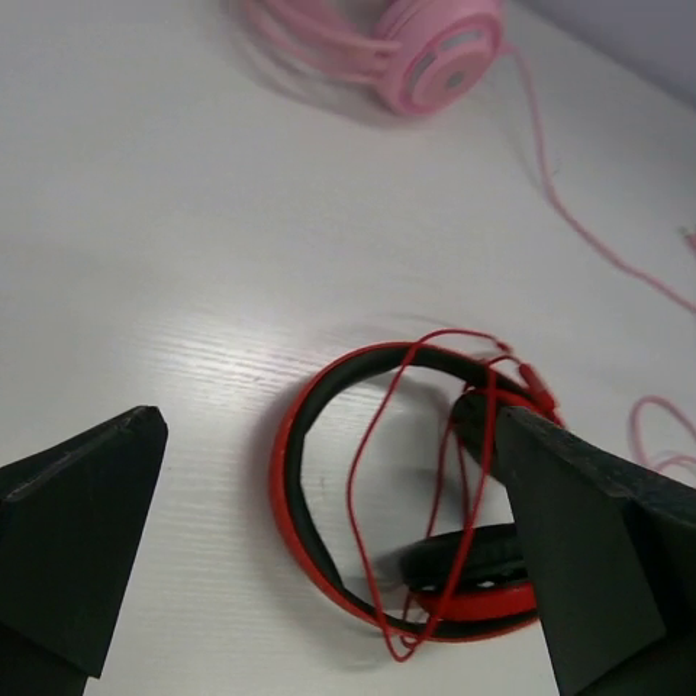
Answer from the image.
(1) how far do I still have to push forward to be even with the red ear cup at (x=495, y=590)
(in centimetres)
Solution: 0.8 centimetres.
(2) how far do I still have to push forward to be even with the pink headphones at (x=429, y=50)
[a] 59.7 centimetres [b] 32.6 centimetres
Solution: b
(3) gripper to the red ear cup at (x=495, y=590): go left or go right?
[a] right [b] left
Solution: a
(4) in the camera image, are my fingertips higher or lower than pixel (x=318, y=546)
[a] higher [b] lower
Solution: a
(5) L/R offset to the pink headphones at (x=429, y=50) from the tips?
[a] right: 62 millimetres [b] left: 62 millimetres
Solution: a
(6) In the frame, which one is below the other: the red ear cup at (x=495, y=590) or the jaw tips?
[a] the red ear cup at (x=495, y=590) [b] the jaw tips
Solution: a
